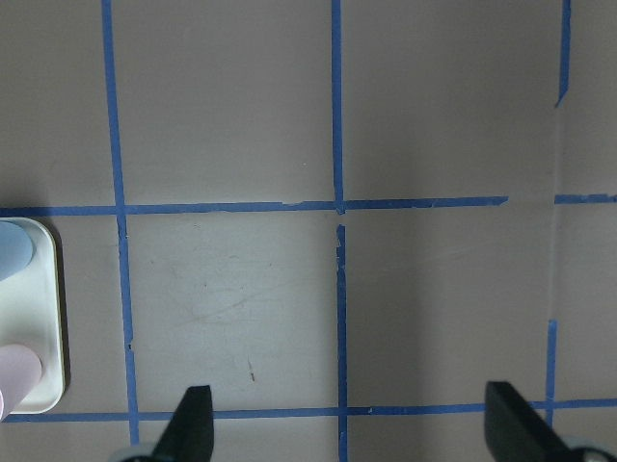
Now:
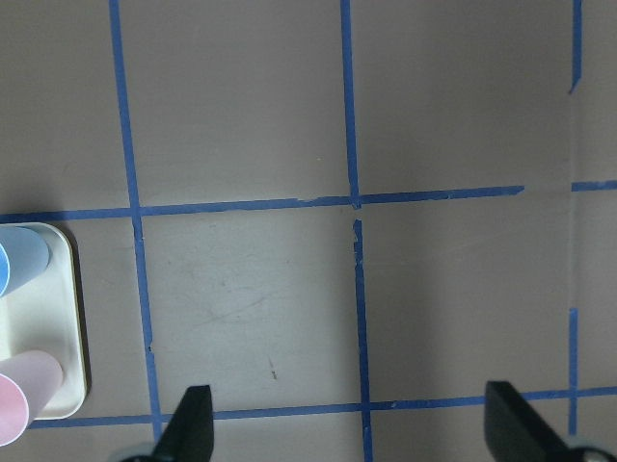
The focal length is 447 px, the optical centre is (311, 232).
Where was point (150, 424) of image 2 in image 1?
[127, 422]
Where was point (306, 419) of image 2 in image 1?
[283, 421]
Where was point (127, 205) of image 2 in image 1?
[112, 203]
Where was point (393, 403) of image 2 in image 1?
[370, 409]
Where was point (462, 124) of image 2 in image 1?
[447, 134]
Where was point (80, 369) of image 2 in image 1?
[59, 364]
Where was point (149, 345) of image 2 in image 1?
[130, 342]
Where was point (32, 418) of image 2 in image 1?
[8, 411]
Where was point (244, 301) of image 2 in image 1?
[225, 302]
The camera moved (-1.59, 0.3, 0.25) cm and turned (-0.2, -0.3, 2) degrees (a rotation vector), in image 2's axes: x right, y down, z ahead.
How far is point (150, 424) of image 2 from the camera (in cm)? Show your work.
In image 1: (127, 422)
Lens distortion: small
Corrected for the turn = (127, 422) rotated by (0.2, 0.3, -2) degrees = (137, 426)
Disparity in x = 137 − 150 = -13 px
Pixels from centre = 137 − 311 = -174 px
Depth = (focal length × move right − pixels from centre × move ahead) ÷ disparity = (447 × (-1.59) − (-174) × 0.25) ÷ (-13) = (-710.73 − (-43.5)) ÷ (-13) = -667.23 ÷ (-13) = 51.3 cm
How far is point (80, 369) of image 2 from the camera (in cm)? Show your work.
In image 1: (59, 364)
Lens distortion: small
Corrected for the turn = (59, 364) rotated by (0.2, 0.3, -2) degrees = (67, 371)
Disparity in x = 67 − 80 = -13 px
Pixels from centre = 67 − 311 = -244 px
Depth = (focal length × move right − pixels from centre × move ahead) ÷ disparity = (447 × (-1.59) − (-244) × 0.25) ÷ (-13) = (-710.73 − (-61)) ÷ (-13) = -649.73 ÷ (-13) = 50.0 cm
